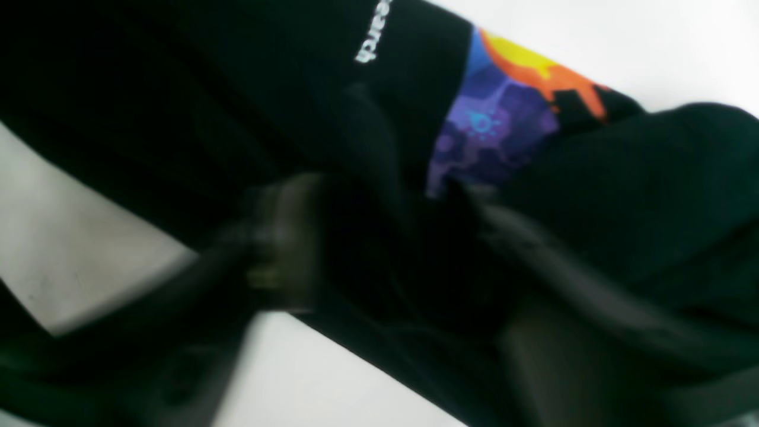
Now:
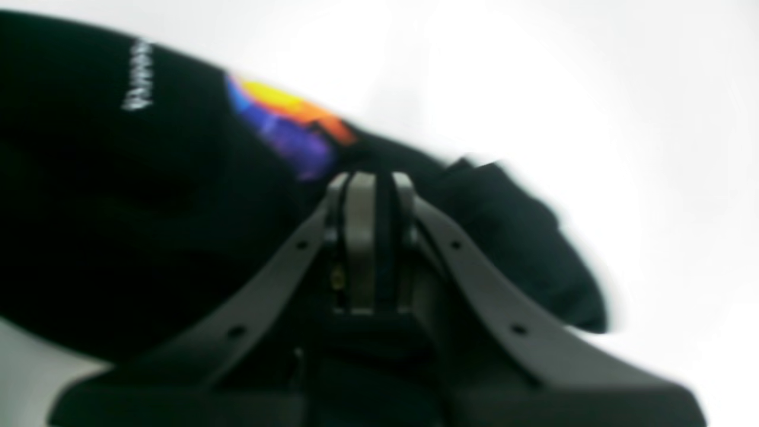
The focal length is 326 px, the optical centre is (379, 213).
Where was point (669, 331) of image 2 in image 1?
out of view
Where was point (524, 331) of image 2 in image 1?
on the gripper
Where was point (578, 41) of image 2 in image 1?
out of view
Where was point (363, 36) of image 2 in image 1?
[616, 30]
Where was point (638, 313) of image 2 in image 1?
out of view
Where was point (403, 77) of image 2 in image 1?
[657, 84]
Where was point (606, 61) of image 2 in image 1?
out of view
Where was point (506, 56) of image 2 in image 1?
out of view
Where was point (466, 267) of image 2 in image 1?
on the gripper
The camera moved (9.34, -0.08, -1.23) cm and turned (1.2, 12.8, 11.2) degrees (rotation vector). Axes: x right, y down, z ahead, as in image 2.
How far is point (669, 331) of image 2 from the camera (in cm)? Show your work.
In image 1: out of view, so can't triangulate
Estimated depth ≈ 27.9 cm
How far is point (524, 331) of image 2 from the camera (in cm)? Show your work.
In image 1: it moves with the camera, so can't triangulate
Estimated depth ≈ 5.8 cm
